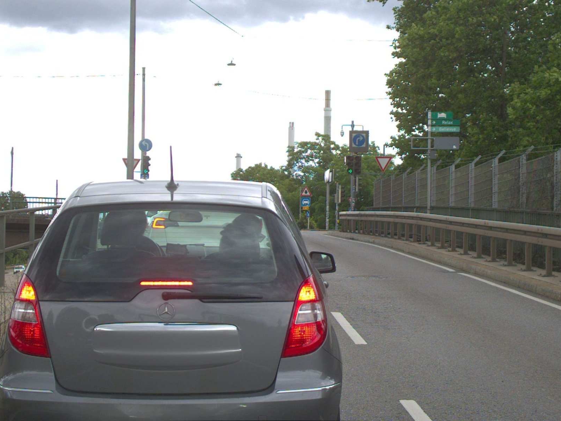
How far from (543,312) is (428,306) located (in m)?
1.50

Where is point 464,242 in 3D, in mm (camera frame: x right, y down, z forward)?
(4217, 733, 27654)

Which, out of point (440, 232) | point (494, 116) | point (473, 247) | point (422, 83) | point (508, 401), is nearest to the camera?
point (508, 401)

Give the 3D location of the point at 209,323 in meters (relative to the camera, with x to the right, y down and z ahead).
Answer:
(-0.34, 0.53, 5.71)

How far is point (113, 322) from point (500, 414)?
368 centimetres

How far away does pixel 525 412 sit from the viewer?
8505 mm

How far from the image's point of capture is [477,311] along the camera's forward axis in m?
15.4

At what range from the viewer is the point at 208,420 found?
18.4 feet

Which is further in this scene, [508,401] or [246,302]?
[508,401]

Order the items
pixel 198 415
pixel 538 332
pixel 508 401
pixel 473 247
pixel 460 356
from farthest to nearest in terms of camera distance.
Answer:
1. pixel 473 247
2. pixel 538 332
3. pixel 460 356
4. pixel 508 401
5. pixel 198 415

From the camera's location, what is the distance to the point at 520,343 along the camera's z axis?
12.3 meters

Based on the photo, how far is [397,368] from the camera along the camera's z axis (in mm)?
10550

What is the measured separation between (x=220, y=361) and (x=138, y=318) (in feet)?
1.43

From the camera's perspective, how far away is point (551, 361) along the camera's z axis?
11058mm

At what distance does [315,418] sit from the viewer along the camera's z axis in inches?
225

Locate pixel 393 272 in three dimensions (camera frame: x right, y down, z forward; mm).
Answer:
(2106, 1145, 22506)

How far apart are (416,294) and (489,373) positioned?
7488 mm

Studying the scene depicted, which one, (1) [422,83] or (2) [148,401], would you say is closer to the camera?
(2) [148,401]

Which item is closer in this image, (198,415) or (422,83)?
(198,415)

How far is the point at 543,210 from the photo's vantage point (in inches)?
897

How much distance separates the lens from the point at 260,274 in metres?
6.16

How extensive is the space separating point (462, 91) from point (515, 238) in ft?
55.7

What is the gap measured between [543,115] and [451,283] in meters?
13.1
